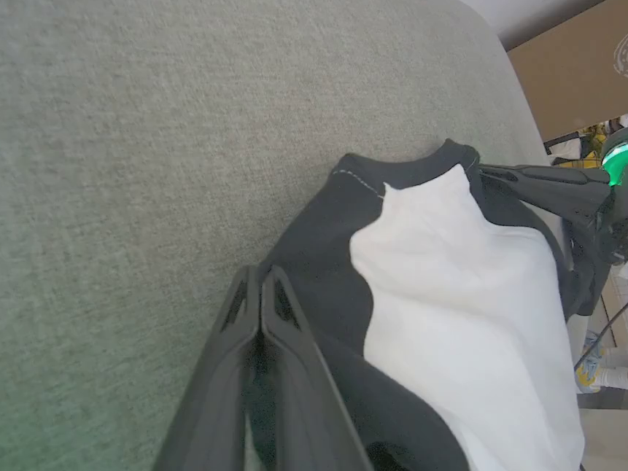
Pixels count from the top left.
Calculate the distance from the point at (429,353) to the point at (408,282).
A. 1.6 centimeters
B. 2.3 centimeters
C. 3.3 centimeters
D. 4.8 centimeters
C
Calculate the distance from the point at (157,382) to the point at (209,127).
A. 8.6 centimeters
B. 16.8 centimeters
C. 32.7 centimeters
A
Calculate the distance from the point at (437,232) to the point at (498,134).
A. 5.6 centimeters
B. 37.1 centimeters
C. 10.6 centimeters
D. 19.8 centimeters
D
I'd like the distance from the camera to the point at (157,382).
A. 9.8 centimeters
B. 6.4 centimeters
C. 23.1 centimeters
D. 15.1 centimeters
A
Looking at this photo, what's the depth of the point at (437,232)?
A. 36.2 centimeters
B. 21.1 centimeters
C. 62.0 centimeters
B
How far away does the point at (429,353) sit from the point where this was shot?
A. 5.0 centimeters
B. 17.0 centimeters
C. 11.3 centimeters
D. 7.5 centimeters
B
